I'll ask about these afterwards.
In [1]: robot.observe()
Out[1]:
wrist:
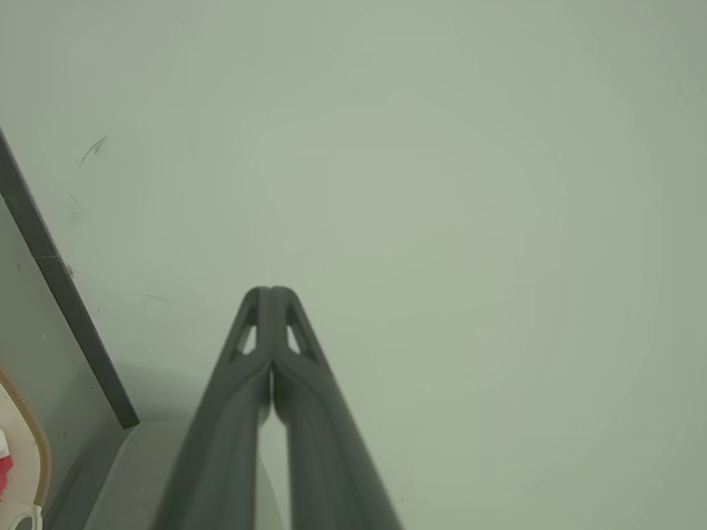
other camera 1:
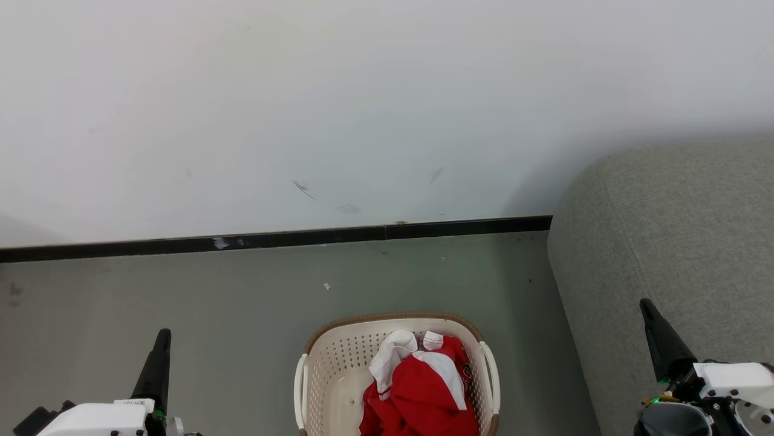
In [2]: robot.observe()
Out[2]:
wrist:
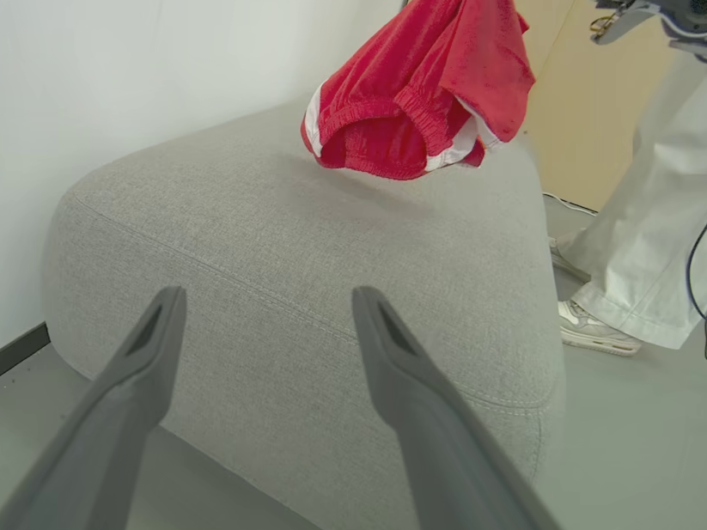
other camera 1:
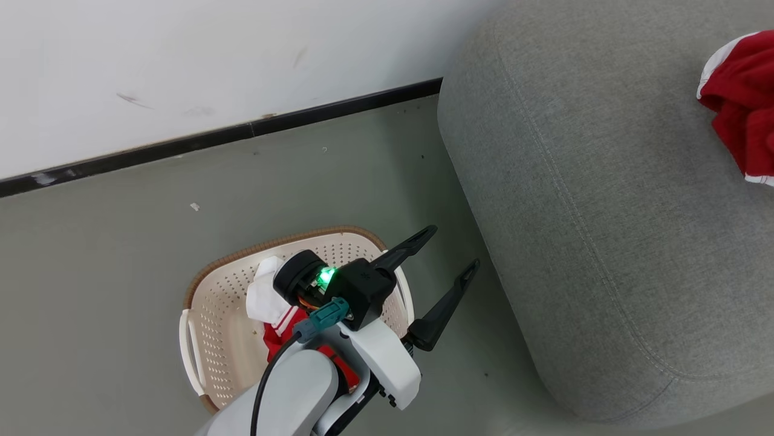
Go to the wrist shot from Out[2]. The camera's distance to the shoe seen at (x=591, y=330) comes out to 103.1 centimetres.
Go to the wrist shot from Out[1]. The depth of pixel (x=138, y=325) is 68.4 centimetres.
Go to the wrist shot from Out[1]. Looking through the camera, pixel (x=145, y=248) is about 60.3 centimetres away.
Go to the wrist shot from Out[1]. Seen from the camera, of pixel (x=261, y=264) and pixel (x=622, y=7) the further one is pixel (x=261, y=264).
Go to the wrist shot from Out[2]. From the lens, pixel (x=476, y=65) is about 34.8 centimetres away.
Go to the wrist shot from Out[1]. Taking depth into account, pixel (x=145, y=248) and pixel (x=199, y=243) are 9.0 centimetres apart.
